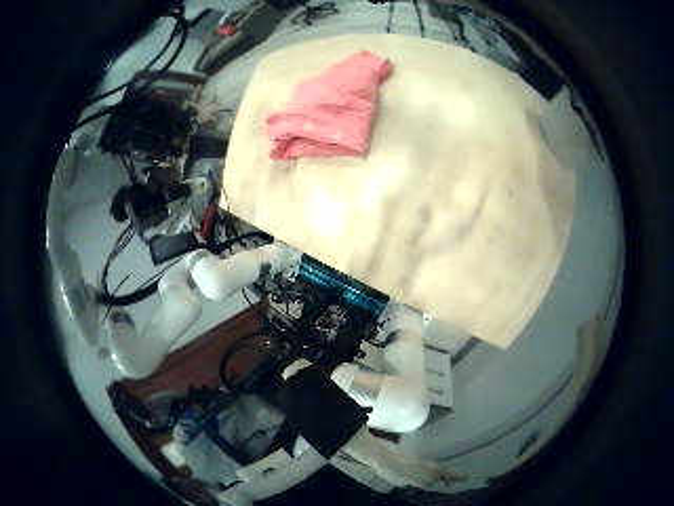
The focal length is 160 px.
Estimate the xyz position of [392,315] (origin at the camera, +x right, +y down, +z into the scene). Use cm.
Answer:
(16.7, 18.3, 40.1)

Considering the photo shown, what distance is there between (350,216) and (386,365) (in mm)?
340

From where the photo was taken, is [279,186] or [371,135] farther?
[279,186]

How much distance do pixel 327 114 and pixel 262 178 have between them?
12.41 inches

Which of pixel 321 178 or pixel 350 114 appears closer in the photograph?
pixel 350 114

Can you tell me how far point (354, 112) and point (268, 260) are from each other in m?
0.442

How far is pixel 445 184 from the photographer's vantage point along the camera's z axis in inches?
10.99

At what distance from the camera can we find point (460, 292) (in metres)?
0.307

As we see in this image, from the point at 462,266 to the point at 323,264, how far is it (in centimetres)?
40.1

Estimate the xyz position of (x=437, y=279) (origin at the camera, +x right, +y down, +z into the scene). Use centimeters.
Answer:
(24.7, 7.2, 32.9)

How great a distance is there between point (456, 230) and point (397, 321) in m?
0.251

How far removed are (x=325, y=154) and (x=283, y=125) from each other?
0.139 meters

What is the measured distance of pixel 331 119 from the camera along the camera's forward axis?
11.69 inches

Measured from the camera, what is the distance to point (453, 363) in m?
0.889

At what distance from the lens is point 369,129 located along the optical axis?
31.5 cm

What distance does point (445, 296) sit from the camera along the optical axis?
0.326m

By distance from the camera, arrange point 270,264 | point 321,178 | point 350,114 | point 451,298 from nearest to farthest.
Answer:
point 350,114
point 451,298
point 321,178
point 270,264

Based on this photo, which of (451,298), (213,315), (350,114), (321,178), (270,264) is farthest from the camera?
(213,315)

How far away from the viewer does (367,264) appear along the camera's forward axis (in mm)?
401

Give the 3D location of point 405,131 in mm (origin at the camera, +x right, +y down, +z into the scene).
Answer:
(165, -264, 287)

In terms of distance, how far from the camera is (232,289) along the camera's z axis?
13.61 inches

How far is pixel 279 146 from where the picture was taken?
371 mm

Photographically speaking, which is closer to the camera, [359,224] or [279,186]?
[359,224]
